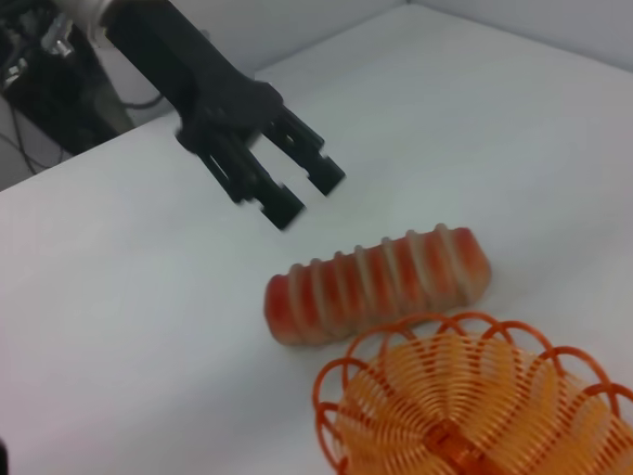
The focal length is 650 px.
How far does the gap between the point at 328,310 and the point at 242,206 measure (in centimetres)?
26.3

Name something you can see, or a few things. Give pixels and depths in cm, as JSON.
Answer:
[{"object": "basket", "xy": [487, 423], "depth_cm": 37.9}, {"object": "bread", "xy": [378, 283], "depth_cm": 46.2}]

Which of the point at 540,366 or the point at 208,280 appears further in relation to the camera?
the point at 208,280

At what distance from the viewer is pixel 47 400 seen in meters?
0.560

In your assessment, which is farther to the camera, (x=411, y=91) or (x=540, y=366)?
(x=411, y=91)

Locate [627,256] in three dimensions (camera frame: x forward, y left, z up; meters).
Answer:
(0.463, -0.219, -0.013)

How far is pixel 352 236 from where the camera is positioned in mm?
590

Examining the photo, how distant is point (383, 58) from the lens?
2.881 feet

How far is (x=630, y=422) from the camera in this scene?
14.59 inches

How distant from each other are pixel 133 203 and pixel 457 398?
511mm

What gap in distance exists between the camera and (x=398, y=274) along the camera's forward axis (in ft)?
1.507

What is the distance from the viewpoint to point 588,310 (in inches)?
17.20

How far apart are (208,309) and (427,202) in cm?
21.8

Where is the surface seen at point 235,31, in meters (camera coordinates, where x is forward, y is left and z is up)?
(0.949, 0.115, 0.294)

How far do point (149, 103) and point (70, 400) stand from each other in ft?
1.736

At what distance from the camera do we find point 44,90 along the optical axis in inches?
71.46

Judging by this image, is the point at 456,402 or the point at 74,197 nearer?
the point at 456,402

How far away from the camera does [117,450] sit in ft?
1.613
